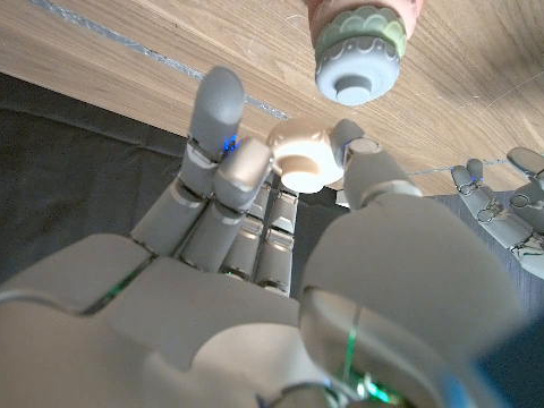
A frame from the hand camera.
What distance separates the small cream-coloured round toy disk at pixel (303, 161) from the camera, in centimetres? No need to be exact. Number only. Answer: 14
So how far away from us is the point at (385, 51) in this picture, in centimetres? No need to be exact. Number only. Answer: 18
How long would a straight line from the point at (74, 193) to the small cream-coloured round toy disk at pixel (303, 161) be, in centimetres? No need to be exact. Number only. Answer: 52
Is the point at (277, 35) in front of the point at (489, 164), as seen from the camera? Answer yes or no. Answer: Yes
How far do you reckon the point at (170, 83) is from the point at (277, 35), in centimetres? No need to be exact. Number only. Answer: 20
